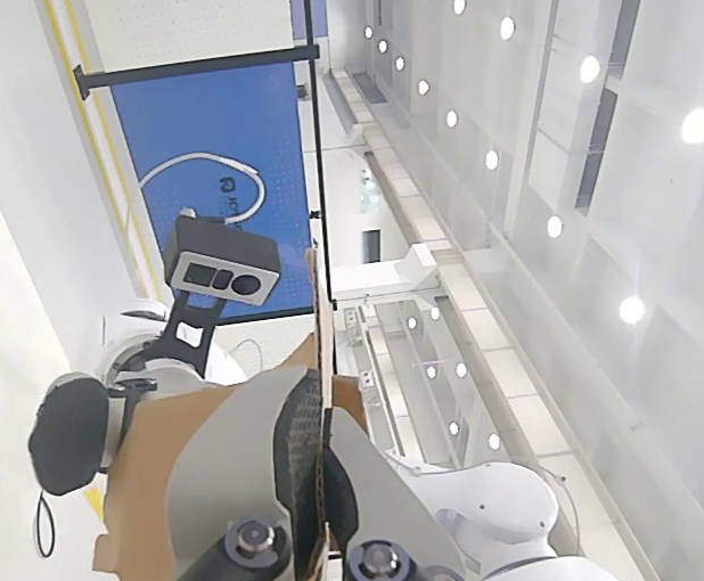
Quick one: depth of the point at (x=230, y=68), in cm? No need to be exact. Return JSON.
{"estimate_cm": 291}
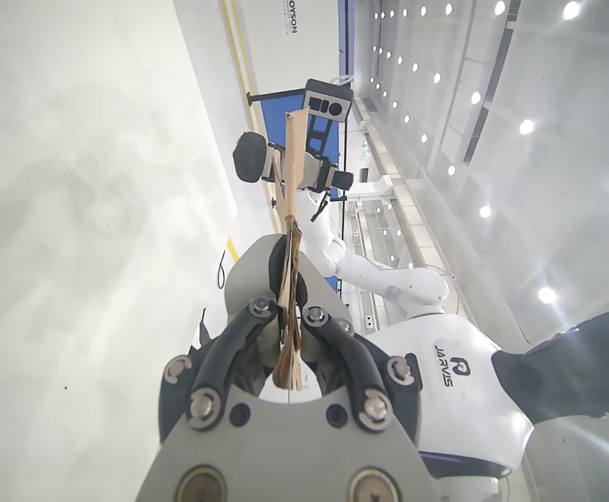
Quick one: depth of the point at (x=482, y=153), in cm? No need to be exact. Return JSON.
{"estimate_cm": 397}
